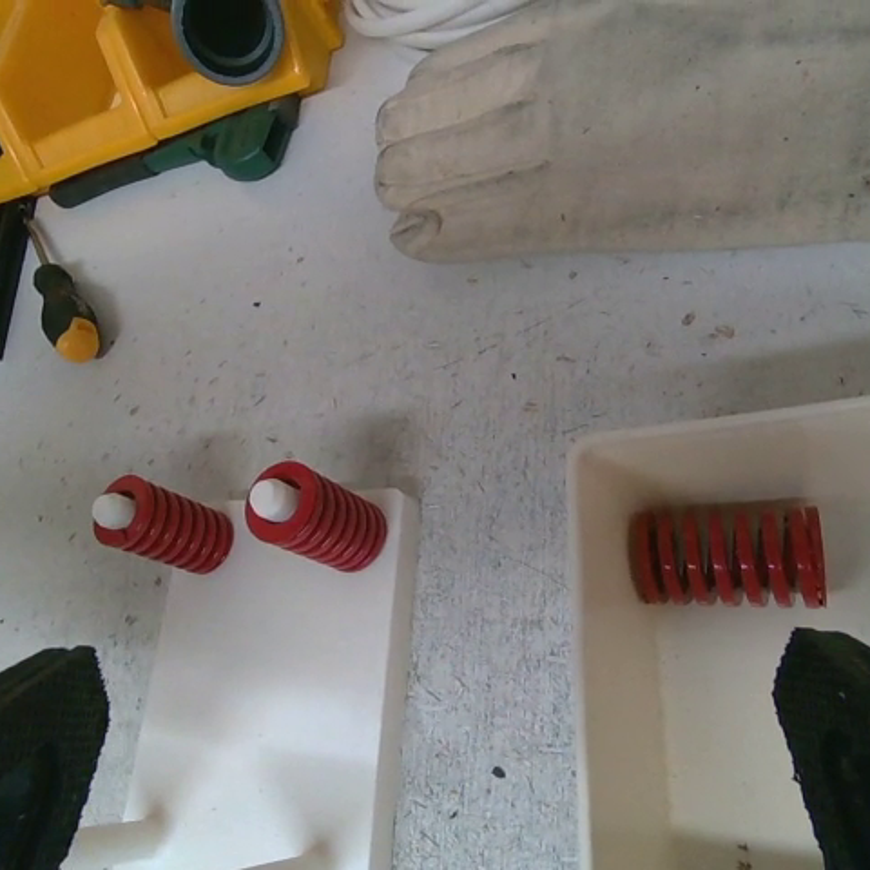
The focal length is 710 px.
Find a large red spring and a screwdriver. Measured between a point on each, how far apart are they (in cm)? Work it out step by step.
Large red spring: pixel (722, 553), depth ≈ 20.3 cm
Screwdriver: pixel (69, 321), depth ≈ 41.8 cm
Offset across the image ≈ 31.4 cm
Depth offset = 41.8 − 20.3 = 21.5 cm
Distance = √(offset across the image² + depth offset²) = √(31.4² + 21.5²) = 38.1 cm
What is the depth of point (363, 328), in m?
0.344
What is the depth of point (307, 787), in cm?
25.1
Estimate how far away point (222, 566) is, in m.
0.311
